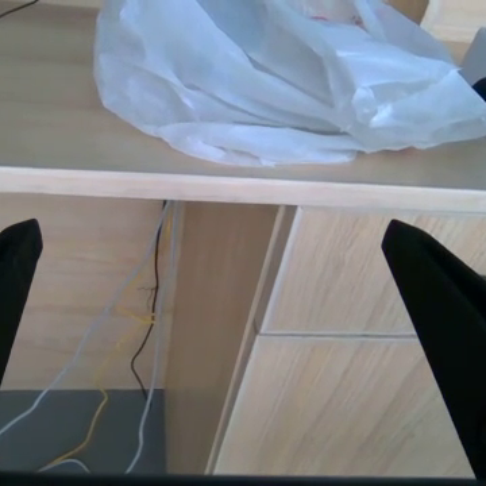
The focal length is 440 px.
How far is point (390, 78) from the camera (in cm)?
20.6
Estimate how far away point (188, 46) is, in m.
0.279
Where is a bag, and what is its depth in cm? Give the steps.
Pixel: (278, 81)
Endpoints: (96, 83), (466, 83)
Size in the image = 466 - 96 = 370 px
Real size ~ 24.3 cm
Distance = focal length * real size / size in the image = 440 * 24.3 / 370 = 28.9 cm
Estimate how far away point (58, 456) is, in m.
1.022
